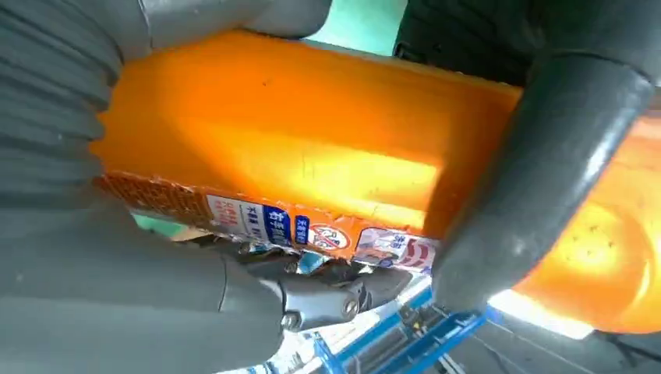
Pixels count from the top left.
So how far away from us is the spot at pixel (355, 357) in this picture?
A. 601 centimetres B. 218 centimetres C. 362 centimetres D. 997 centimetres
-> A
